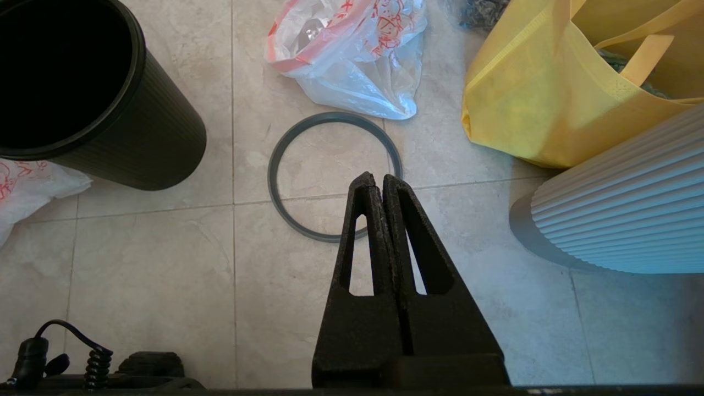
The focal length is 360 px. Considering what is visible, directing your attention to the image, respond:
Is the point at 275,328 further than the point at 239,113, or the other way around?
the point at 239,113

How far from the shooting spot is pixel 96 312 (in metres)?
0.64

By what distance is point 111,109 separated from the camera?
1.472ft

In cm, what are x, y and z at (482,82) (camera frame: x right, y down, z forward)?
(22.7, -20.5, 61.2)

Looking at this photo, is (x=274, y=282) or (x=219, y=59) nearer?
(x=274, y=282)

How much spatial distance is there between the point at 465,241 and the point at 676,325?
1.303 feet

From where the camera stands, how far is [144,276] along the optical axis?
0.65 meters

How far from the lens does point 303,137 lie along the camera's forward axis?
2.302 ft

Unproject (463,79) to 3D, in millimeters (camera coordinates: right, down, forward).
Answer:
(227, -245, 717)

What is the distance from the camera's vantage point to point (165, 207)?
2.224 feet

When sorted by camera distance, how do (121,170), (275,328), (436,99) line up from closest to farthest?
(121,170), (275,328), (436,99)

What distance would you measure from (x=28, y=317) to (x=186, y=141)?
0.43 metres

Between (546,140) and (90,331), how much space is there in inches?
33.44

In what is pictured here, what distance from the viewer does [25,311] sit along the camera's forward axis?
639 mm

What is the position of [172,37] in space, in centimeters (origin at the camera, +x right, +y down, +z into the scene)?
(-38.6, -34.7, 74.9)

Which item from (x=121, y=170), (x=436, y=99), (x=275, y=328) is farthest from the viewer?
(x=436, y=99)

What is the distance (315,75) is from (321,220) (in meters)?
0.26

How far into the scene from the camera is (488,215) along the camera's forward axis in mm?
662

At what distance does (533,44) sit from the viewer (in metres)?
0.50

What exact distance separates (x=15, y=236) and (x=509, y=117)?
0.94m

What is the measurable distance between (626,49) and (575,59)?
31.0cm

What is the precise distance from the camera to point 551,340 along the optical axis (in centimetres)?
61.2
